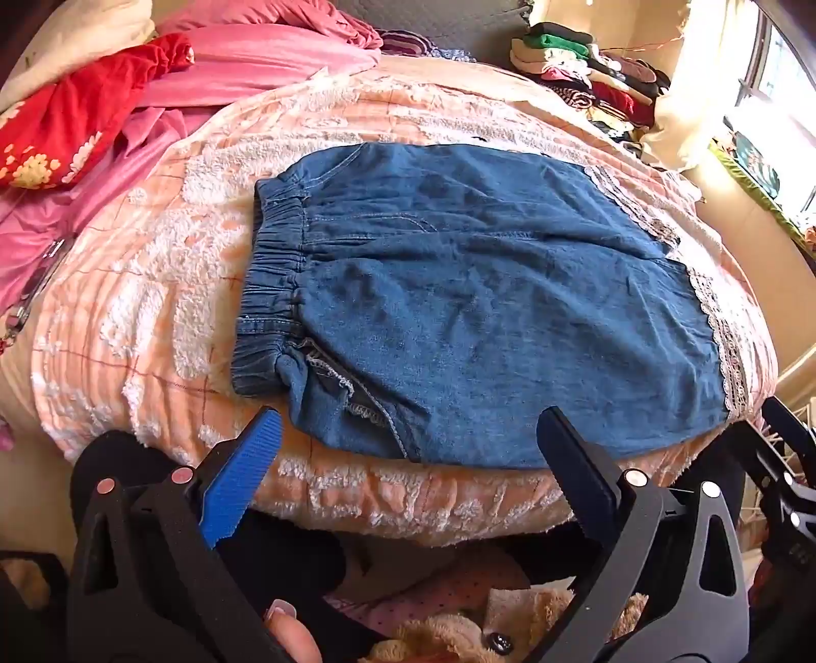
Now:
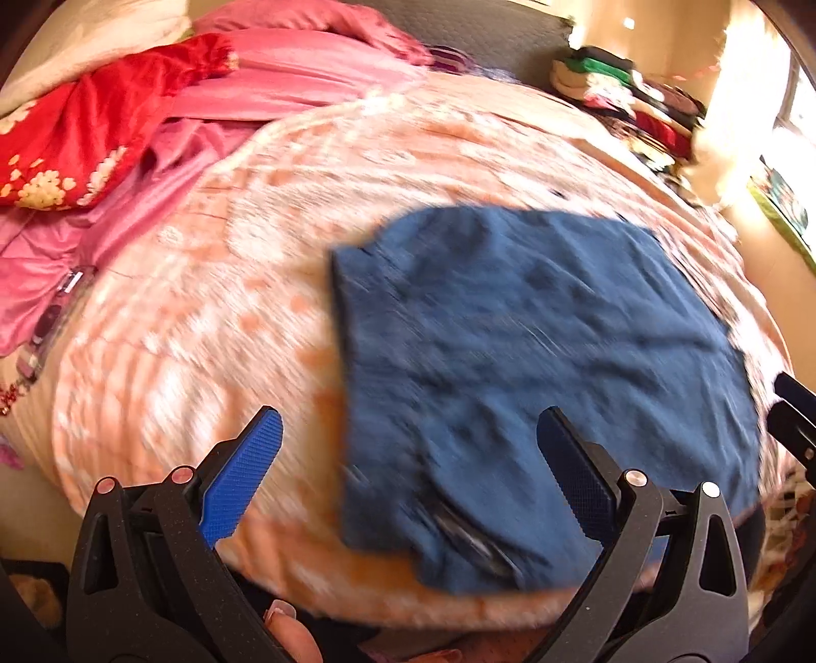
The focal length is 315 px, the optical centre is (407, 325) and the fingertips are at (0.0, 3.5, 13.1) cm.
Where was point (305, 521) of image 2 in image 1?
[208, 374]
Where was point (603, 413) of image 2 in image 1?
[492, 287]
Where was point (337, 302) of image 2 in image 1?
[256, 218]
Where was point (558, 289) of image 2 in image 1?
[453, 197]
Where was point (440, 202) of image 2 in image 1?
[353, 144]
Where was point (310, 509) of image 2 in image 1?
[213, 363]
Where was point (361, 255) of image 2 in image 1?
[277, 182]
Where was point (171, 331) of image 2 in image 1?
[133, 256]
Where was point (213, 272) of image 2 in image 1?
[169, 215]
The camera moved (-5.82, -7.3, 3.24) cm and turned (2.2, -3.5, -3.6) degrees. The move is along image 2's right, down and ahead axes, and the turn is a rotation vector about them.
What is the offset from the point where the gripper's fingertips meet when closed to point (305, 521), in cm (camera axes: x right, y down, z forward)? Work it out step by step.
Same point in image 1: (208, 374)
Lens distortion: too large to triangulate
Depth by eye ≈ 13.9 cm
Right of the camera ≈ -5.4 cm
Down from the camera ≈ 10.5 cm
Offset = (right, down, depth) - fingertips = (-5.4, 10.5, 13.9) - (0.0, 3.5, 13.1) = (-5.4, 7.0, 0.8) cm
Between the fingers? no
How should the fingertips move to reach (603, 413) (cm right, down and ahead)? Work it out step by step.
Same point in image 1: (492, 287)
Lens distortion: too large to triangulate
Depth by eye ≈ 17.3 cm
Right of the camera ≈ 13.0 cm
Down from the camera ≈ 5.8 cm
Offset = (right, down, depth) - fingertips = (13.0, 5.8, 17.3) - (0.0, 3.5, 13.1) = (13.0, 2.3, 4.2) cm
Between the fingers? no
